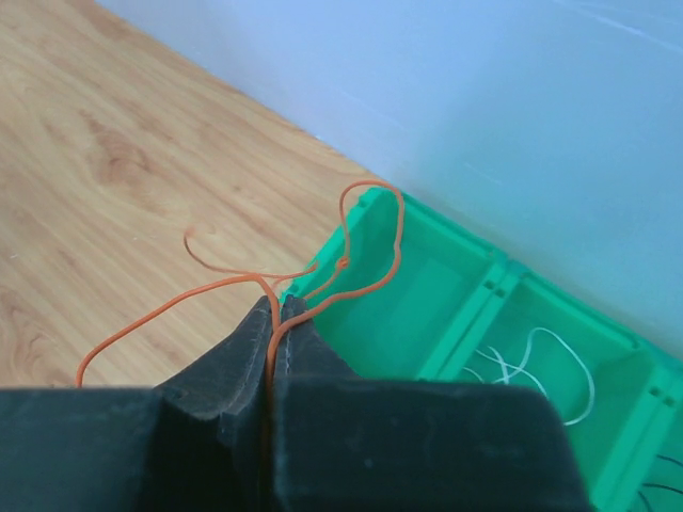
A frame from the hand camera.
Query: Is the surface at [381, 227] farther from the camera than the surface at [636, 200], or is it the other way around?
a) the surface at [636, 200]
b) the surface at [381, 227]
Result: b) the surface at [381, 227]
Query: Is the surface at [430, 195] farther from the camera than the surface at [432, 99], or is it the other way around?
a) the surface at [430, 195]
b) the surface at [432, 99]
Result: a) the surface at [430, 195]
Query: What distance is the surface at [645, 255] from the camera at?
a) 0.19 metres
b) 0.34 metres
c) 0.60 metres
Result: b) 0.34 metres
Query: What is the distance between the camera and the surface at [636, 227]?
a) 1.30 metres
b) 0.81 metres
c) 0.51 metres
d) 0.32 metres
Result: d) 0.32 metres
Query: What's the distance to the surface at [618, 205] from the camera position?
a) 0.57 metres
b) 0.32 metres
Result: b) 0.32 metres
